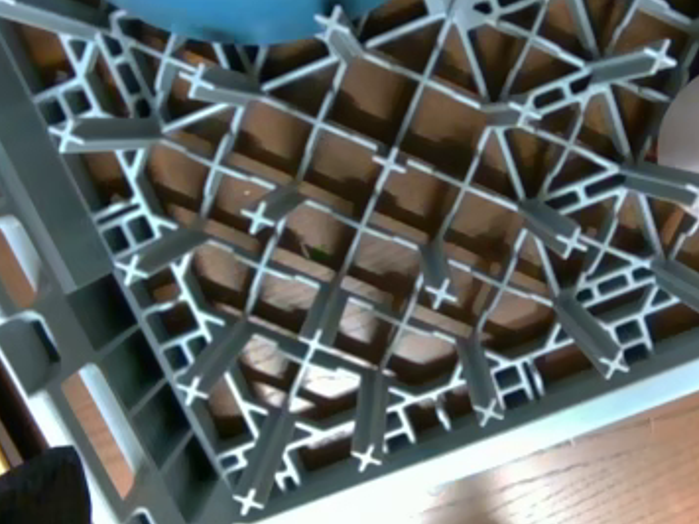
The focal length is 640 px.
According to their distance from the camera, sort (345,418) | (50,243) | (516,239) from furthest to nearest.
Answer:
(345,418) > (516,239) > (50,243)

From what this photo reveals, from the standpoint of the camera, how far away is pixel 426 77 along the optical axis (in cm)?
29.9

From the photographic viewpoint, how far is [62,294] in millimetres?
290

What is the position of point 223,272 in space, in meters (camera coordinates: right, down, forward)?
(-0.064, 0.006, 0.341)

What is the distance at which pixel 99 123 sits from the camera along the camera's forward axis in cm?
26.5

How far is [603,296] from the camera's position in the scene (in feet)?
1.034

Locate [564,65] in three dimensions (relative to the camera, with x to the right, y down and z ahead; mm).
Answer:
(104, -95, 299)

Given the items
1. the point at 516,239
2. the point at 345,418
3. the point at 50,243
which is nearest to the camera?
the point at 50,243

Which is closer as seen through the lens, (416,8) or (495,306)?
(416,8)

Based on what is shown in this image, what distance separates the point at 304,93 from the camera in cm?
31.4

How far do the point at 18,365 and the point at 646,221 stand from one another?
28.5 centimetres

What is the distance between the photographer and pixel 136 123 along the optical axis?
29.9cm

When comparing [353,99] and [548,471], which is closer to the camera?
[353,99]

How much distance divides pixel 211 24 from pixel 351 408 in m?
0.207

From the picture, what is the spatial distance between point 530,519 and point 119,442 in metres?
0.229

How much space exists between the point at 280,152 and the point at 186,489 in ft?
0.575

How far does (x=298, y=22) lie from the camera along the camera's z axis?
0.828 ft

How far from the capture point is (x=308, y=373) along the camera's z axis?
34.9 centimetres

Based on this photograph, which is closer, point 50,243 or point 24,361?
point 24,361

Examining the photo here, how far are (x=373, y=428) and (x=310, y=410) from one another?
0.084 metres

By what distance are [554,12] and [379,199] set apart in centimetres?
12.3

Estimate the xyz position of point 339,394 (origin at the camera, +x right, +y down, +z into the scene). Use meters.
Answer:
(-0.004, 0.073, 0.353)

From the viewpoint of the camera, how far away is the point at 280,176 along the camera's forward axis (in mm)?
326
